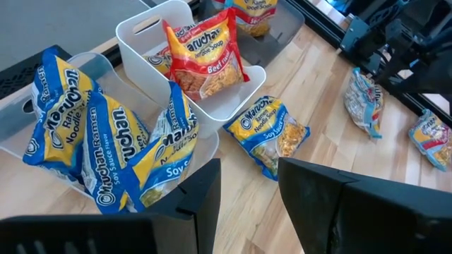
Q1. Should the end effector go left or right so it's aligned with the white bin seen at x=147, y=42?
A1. I'm going with left.

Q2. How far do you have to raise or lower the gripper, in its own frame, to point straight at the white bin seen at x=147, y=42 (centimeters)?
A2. Go 6.1 centimeters up.

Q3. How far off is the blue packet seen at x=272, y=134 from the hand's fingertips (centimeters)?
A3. 27.5 centimeters, roughly.

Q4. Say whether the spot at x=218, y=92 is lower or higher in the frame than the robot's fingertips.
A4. In the frame, the spot at x=218, y=92 appears higher than the robot's fingertips.

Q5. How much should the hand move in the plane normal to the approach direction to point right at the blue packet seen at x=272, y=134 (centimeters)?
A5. Move 6.2 centimeters right and 8.1 centimeters down.

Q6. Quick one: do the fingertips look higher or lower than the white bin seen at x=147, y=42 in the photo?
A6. The fingertips are lower in the photo.

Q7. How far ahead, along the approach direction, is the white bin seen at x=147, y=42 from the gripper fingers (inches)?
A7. Around 11.5 inches forward.

